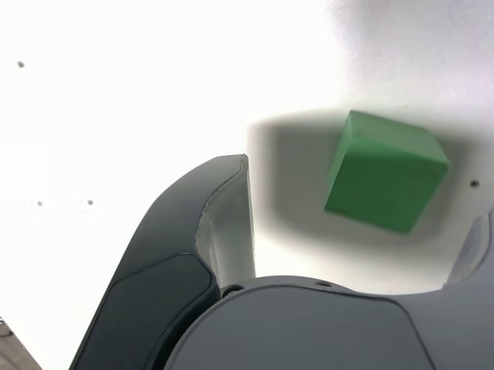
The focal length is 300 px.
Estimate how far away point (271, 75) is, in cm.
15.9
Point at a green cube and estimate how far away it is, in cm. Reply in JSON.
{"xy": [384, 172], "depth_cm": 13.1}
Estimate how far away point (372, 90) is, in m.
0.15
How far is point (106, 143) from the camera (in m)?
0.21
